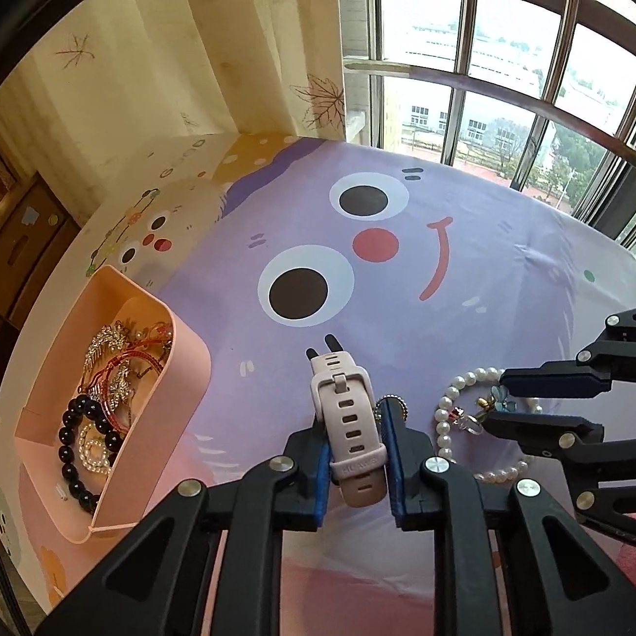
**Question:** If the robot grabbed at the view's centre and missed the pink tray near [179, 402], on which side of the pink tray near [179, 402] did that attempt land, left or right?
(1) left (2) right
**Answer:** (2) right

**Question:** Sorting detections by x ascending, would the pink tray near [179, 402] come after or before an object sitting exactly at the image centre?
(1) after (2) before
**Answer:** (2) before

